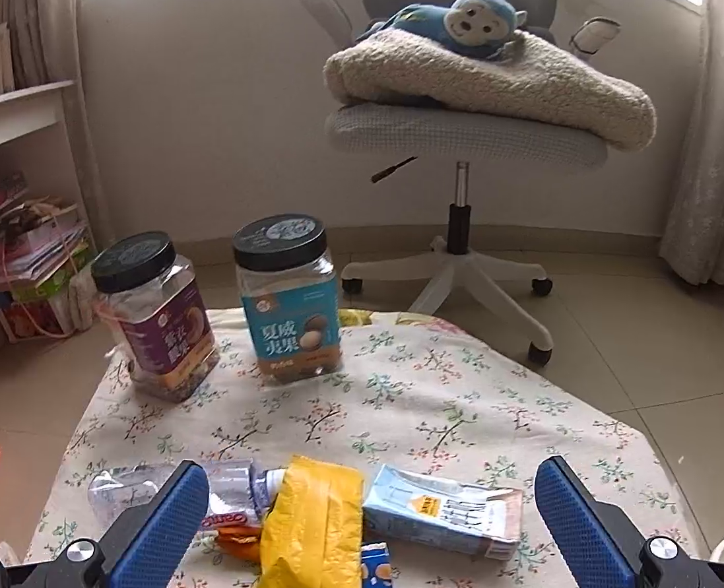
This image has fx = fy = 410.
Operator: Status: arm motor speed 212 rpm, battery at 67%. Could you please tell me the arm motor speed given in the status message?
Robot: 212 rpm
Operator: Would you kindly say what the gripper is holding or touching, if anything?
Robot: Nothing that can be clearly seen
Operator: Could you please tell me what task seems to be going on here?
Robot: The gripper seems to be picking up or sorting empty packaging on a cloth-covered surface.
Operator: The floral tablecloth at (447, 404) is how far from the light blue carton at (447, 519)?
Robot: 14.1 cm
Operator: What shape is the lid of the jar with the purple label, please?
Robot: Round and flat
